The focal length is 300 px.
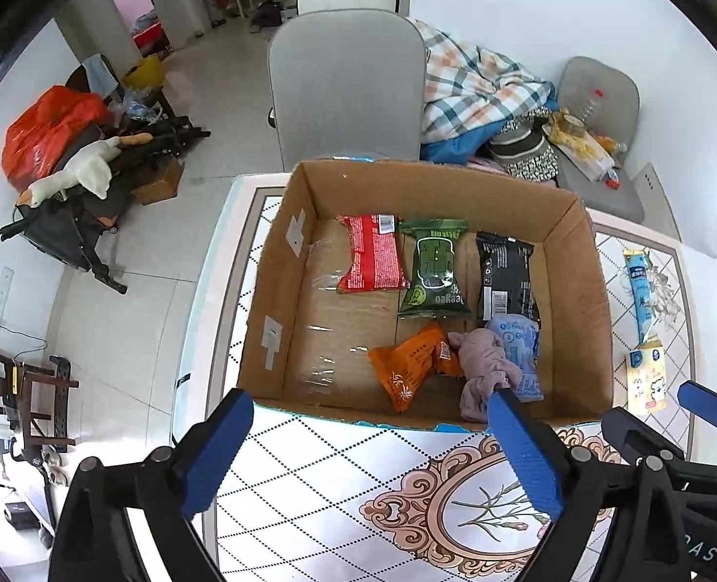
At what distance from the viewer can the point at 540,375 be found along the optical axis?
0.293 meters

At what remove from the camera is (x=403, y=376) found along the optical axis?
0.266 metres

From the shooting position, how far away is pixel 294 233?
315mm

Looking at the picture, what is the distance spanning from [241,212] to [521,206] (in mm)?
378

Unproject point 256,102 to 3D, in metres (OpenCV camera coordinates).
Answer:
(-0.677, -1.243, 1.609)

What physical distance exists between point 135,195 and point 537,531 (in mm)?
2032

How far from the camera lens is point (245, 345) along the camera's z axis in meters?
0.226

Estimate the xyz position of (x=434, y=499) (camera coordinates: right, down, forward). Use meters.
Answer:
(0.083, 0.229, 0.265)

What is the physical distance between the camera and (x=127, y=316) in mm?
1139

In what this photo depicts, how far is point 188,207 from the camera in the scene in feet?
4.342

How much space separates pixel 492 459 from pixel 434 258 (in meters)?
0.237

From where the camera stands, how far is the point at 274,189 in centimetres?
42.1

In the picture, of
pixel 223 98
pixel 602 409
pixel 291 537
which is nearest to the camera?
pixel 602 409

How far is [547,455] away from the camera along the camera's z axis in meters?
0.063

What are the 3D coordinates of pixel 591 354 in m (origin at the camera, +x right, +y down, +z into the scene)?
(0.230, 0.061, 0.225)

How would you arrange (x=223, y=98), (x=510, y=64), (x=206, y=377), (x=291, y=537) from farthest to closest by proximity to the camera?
(x=223, y=98) → (x=510, y=64) → (x=206, y=377) → (x=291, y=537)

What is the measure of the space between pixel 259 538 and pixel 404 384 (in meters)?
0.267

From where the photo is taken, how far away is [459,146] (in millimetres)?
747

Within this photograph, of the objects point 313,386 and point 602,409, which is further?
point 313,386

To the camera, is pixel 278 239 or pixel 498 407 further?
pixel 278 239

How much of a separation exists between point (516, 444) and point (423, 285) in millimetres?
238

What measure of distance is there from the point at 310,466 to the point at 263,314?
0.177 metres

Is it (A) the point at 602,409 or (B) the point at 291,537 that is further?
(B) the point at 291,537
